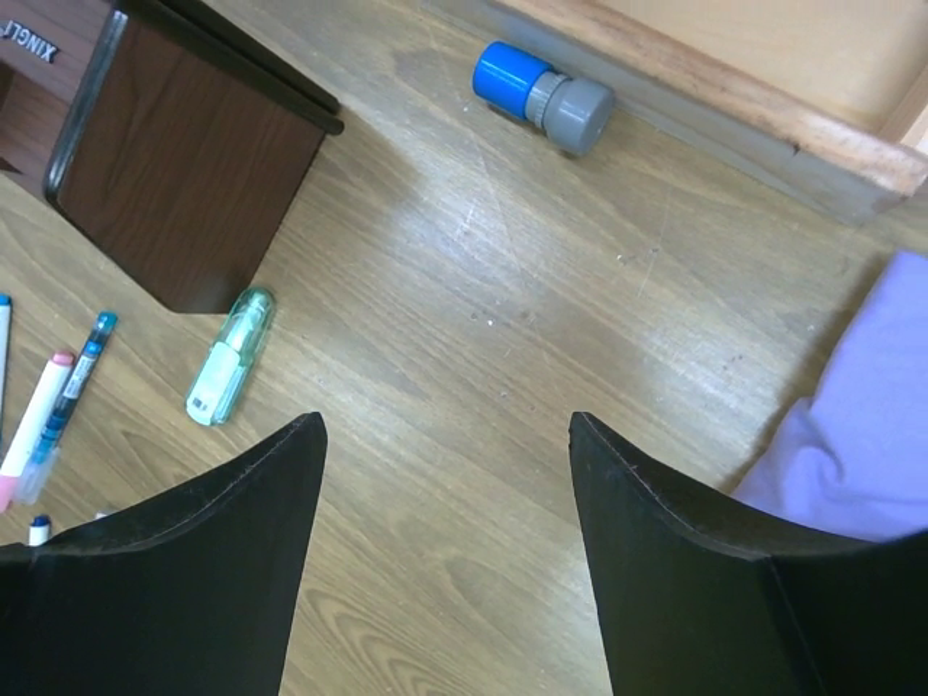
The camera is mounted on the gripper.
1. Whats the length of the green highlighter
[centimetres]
That's around 8.6 centimetres.
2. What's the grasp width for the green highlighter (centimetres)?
Something like 2.5 centimetres.
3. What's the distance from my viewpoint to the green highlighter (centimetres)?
Looks like 32.6 centimetres.
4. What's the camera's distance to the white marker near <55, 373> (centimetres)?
Roughly 36.0 centimetres from the viewpoint.
